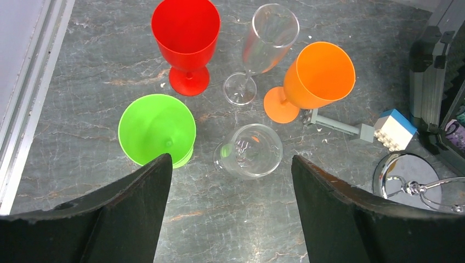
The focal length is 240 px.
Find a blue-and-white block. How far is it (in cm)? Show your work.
Pixel: (394, 130)
Opposite edges: (379, 118), (408, 143)
Apparent size = √((408 - 379)² + (143 - 118)²) = 38 px
Physical size ≈ 7.2 cm
Distance from the camera = focal length × physical size / apparent size = 240 × 7.2 / 38 = 45.5 cm
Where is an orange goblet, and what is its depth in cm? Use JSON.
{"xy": [320, 74], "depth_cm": 36.3}
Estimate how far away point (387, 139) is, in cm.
47.4
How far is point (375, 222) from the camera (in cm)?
6.2
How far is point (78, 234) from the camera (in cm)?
5.9
